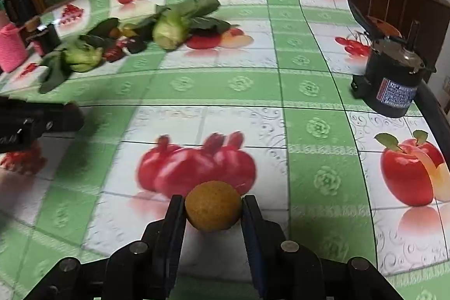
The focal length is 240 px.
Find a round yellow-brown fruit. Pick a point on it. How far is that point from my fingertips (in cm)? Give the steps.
Where the fingertips would meet: at (213, 206), depth ≈ 12.9 cm
Round yellow-brown fruit: at (212, 205), depth ≈ 10.4 cm
Ahead = object depth − fingertip depth = 10.4 − 12.9 = -2.5 cm
Right of the fingertips ≈ -0.1 cm
Down from the fingertips ≈ -0.7 cm
Total distance = √(ahead² + right² + down²) = √((-2.5)² + (-0.1)² + (-0.7)²) = 2.6 cm
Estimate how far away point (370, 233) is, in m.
0.119
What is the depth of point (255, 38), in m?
0.288
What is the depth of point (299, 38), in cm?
28.1
